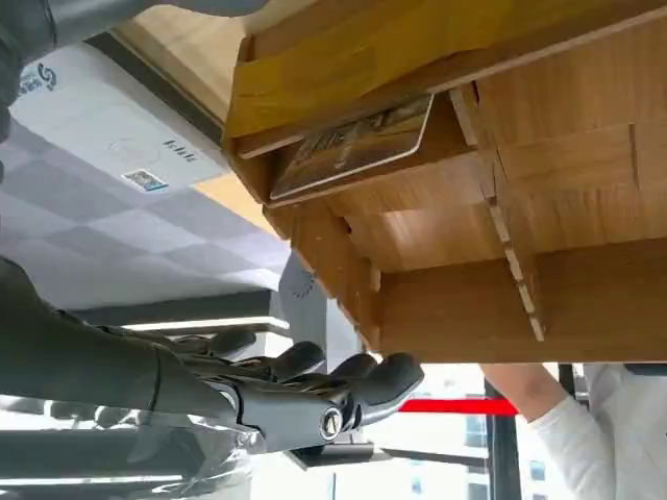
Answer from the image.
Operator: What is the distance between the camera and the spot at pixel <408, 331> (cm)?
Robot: Looks like 28.5 cm.
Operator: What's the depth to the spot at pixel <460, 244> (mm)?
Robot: I'd estimate 270 mm.
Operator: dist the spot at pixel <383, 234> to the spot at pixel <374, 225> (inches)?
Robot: Roughly 0.4 in in a straight line.
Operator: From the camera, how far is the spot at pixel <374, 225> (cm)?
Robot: Approximately 27.2 cm.
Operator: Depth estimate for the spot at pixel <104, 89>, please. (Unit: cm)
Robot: The depth is 21.4 cm.
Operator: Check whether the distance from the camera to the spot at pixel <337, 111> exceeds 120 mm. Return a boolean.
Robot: true
